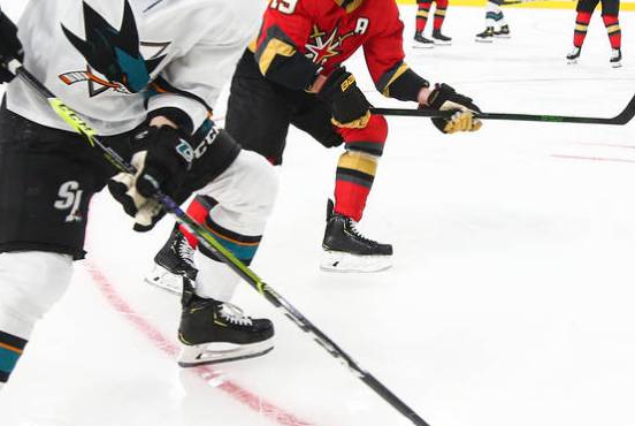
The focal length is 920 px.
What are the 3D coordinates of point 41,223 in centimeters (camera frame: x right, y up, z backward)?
(-54, -2, -184)

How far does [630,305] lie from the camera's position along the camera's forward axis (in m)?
2.92

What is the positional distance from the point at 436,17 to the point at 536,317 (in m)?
8.17

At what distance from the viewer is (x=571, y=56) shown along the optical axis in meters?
8.66

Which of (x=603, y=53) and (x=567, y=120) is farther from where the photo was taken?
(x=603, y=53)

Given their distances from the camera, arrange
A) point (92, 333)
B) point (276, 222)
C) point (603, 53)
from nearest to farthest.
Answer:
point (92, 333) → point (276, 222) → point (603, 53)

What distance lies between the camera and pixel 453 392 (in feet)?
7.71

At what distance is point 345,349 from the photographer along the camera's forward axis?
8.63ft

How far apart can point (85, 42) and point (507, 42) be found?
9157mm

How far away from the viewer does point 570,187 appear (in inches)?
170

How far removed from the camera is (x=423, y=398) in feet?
7.60

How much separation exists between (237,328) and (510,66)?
6.54m

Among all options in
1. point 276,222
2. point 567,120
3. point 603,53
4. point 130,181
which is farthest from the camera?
point 603,53

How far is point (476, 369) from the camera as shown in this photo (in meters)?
2.48

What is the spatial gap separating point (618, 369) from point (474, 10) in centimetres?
1246

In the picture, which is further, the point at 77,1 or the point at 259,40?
the point at 259,40

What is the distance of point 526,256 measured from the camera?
3.39 meters

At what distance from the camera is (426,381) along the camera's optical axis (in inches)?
94.9

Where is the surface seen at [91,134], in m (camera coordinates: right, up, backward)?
(-0.47, 0.17, -1.93)

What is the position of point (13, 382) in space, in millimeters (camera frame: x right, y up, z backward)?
(-782, -436, -2415)

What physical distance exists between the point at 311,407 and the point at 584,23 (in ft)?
23.6

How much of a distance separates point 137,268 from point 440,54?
6.77m
